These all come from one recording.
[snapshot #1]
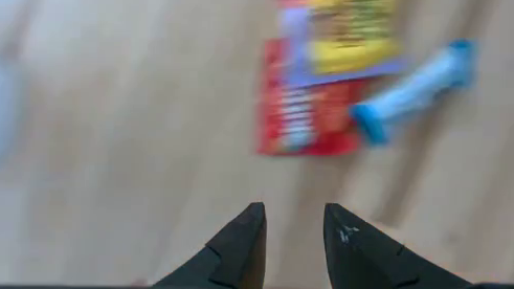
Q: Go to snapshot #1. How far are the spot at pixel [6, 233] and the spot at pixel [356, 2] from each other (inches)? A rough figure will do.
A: 12
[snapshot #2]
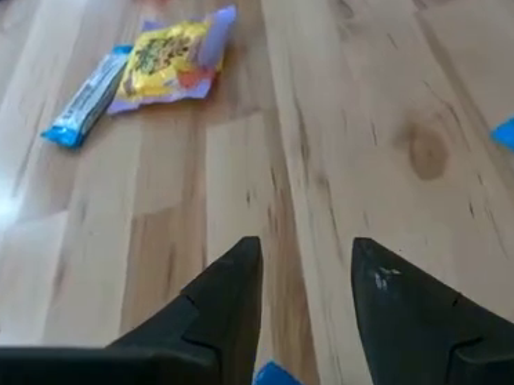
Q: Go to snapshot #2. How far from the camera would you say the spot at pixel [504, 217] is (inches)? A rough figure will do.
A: 7
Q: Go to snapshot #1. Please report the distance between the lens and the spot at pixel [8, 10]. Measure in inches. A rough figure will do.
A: 10
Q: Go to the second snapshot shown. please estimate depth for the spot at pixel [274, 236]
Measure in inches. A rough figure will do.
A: 8
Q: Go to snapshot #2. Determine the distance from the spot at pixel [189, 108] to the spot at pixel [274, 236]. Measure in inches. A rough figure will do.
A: 4
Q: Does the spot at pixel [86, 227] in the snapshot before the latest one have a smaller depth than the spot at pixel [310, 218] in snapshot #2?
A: No.
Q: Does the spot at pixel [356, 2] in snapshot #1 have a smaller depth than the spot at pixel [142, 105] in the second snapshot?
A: Yes.
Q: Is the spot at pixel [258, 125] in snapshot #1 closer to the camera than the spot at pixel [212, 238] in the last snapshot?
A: No.
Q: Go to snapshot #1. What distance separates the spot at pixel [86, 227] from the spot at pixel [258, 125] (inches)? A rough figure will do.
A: 6
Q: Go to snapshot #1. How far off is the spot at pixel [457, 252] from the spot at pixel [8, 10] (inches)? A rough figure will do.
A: 15
